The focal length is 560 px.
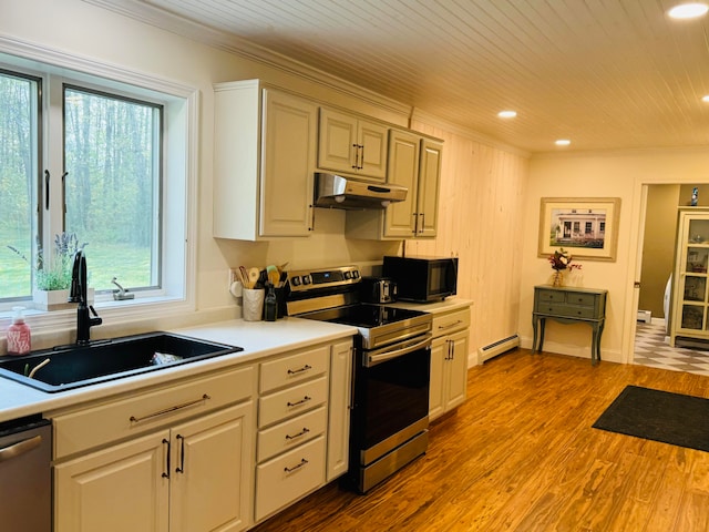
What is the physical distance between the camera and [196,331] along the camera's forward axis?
274 cm

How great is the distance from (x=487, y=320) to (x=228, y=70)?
4030 millimetres

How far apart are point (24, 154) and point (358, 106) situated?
2.17 metres

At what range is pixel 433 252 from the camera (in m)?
4.88

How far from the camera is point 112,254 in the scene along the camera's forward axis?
2.71m

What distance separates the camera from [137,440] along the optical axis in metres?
1.96

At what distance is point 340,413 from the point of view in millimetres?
2930

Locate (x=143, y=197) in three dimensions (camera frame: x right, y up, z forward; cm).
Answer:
(-107, 35, 284)

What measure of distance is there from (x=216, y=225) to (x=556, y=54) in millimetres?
2032

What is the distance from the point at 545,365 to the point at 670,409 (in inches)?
58.0

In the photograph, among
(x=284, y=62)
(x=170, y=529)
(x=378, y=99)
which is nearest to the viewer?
(x=170, y=529)

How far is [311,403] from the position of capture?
2742mm

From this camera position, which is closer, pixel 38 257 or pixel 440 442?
pixel 38 257

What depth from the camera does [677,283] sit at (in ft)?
23.1

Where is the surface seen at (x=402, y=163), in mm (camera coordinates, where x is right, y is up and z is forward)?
(327, 696, 3811)

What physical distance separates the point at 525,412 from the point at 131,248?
319 centimetres

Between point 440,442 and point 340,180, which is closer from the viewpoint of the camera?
point 340,180

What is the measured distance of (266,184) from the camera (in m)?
2.80

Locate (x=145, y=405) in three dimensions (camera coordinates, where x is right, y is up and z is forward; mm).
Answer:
(-732, -487, 1967)

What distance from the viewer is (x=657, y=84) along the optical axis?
3535 mm

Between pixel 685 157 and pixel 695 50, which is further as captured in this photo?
pixel 685 157

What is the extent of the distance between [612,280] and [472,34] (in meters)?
4.35

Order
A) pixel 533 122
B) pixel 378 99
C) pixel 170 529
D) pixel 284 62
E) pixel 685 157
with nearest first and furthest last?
pixel 170 529 < pixel 284 62 < pixel 378 99 < pixel 533 122 < pixel 685 157
